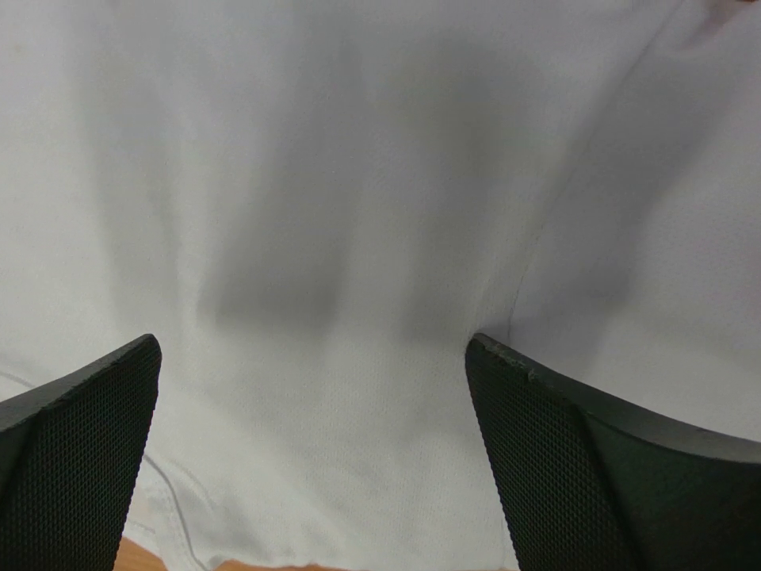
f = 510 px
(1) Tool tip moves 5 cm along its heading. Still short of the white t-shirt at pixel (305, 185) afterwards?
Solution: nope
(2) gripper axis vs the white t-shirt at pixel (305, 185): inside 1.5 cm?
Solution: nope
